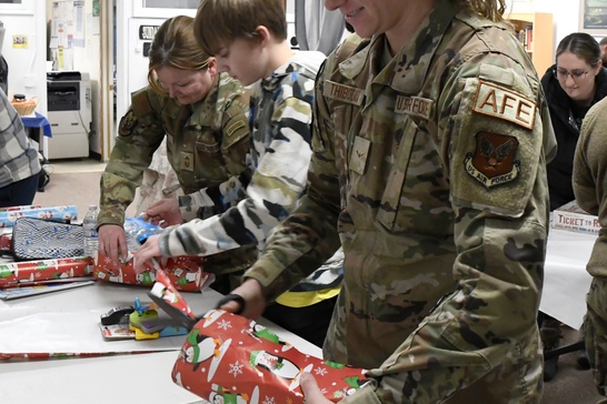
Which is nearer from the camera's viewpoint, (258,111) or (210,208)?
(258,111)

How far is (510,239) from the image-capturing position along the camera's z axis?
3.36 ft

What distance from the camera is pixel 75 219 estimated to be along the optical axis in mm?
2908

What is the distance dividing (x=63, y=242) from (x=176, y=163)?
1.36 ft

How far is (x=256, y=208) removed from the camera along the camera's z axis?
6.22ft

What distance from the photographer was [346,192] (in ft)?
4.45

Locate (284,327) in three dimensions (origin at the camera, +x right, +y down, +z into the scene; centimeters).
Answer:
(-5, 30, 207)

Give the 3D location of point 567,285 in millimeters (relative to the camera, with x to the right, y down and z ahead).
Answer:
(958, 304, 3038)

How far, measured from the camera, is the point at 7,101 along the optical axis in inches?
149

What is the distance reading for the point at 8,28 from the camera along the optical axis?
9833 millimetres

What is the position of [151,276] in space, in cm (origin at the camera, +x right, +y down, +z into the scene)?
(-40, 20, 229)

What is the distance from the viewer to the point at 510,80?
108 centimetres

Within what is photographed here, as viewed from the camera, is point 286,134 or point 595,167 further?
point 595,167

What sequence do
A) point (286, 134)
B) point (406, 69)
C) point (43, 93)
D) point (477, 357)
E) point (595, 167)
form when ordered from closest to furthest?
point (477, 357) → point (406, 69) → point (286, 134) → point (595, 167) → point (43, 93)

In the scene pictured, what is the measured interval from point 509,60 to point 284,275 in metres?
0.56

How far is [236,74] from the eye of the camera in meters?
2.07

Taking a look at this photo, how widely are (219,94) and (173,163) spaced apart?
0.27 m

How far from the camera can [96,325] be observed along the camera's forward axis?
2.01 m

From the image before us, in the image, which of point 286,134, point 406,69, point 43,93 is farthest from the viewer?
point 43,93

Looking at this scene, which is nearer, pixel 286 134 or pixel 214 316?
pixel 214 316

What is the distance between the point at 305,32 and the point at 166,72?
4460 mm

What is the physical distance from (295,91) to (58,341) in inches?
30.0

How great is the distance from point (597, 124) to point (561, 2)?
9.11 meters
